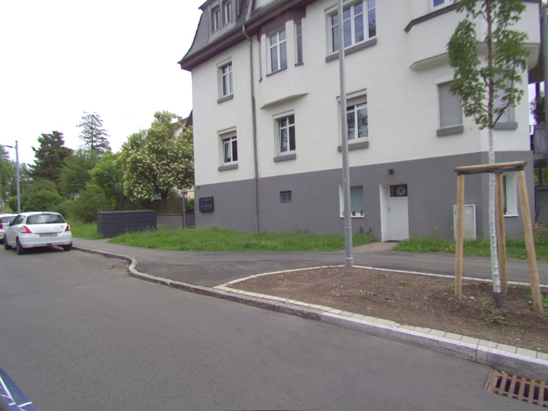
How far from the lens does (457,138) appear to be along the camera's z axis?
32.2 feet

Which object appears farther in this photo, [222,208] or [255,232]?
[222,208]

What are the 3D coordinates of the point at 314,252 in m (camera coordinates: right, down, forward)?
(1.08, 1.21, 9.08)

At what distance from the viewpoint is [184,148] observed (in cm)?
2106

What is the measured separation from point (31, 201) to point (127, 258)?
33572 mm

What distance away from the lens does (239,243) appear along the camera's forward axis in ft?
36.2

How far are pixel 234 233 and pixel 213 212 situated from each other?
341 centimetres

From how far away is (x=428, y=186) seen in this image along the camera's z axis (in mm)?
10323

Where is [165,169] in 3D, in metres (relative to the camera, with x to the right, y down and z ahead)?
(-6.66, -2.17, 20.87)

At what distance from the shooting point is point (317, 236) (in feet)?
39.0

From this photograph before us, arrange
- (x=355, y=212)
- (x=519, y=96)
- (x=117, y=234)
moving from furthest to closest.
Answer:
(x=117, y=234) > (x=355, y=212) > (x=519, y=96)

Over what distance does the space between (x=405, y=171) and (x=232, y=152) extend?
29.0ft

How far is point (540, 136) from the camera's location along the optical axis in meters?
10.6

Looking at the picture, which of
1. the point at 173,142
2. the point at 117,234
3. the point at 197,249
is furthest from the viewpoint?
the point at 173,142

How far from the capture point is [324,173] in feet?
42.2

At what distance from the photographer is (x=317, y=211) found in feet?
43.0

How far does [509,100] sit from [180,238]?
428 inches

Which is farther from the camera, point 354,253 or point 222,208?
point 222,208

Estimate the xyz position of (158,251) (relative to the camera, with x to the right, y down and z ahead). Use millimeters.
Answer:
(-3670, 1436, 10812)

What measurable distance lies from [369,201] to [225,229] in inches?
283

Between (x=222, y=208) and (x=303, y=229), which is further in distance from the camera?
(x=222, y=208)

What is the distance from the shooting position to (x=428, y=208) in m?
10.4

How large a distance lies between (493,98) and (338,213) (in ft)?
26.7
